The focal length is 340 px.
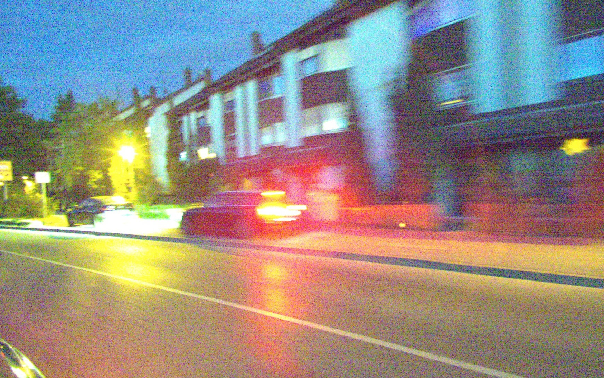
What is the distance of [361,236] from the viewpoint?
9.99 metres

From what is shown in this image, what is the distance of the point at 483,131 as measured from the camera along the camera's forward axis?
1006cm

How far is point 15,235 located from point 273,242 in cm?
1463

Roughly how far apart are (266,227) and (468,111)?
7.22 m

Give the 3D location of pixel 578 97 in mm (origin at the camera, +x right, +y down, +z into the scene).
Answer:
(7210, -2305, 9114)

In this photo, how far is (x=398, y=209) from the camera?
10.4 m

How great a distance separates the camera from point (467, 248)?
7521mm

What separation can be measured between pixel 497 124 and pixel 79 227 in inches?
762

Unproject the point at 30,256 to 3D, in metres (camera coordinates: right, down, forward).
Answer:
(-7.68, 1.85, 9.61)

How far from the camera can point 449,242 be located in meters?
8.20

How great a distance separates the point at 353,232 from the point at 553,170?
237 inches

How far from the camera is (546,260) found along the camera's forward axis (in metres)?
6.18

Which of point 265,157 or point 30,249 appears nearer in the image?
point 30,249

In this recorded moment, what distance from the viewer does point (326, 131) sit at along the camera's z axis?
592 inches

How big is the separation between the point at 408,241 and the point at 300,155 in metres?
7.77

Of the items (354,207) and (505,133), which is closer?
(505,133)

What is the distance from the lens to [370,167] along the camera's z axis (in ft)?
35.3

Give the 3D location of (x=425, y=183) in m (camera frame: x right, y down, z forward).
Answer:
(3.33, -0.15, 9.32)

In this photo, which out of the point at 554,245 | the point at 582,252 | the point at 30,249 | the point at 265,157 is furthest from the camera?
the point at 265,157

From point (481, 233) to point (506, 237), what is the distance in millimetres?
584

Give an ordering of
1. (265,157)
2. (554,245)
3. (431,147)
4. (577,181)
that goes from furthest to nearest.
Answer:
(265,157) > (577,181) > (431,147) > (554,245)

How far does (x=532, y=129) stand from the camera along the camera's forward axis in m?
9.12
